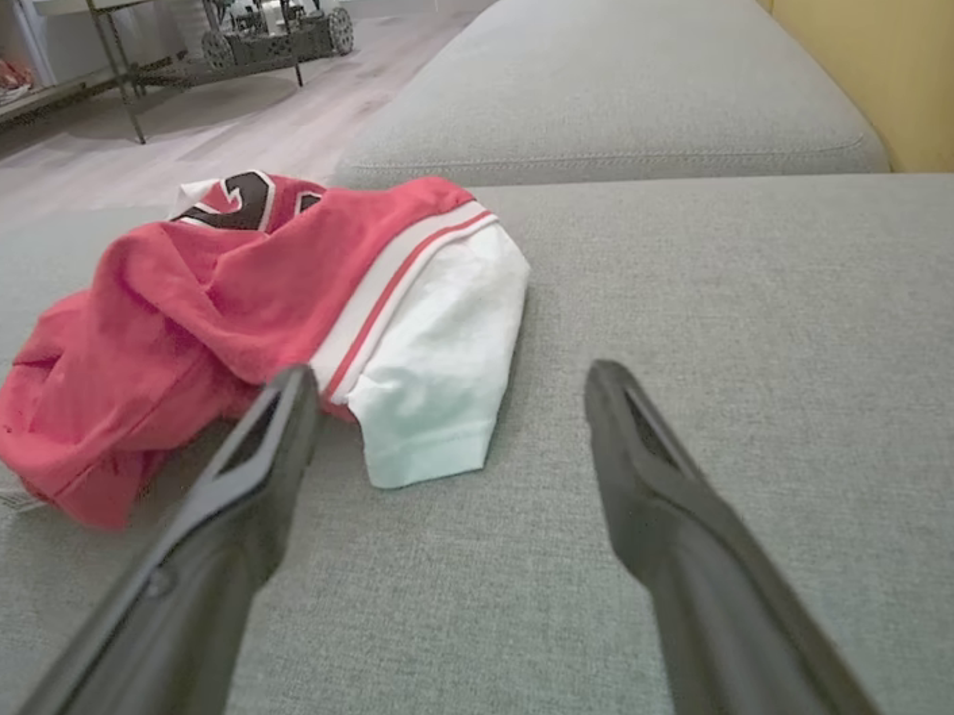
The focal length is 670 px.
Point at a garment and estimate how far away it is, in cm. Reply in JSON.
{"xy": [358, 283], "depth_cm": 27.1}
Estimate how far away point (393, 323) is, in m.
0.266
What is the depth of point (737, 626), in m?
0.065
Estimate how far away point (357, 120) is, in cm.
209.8
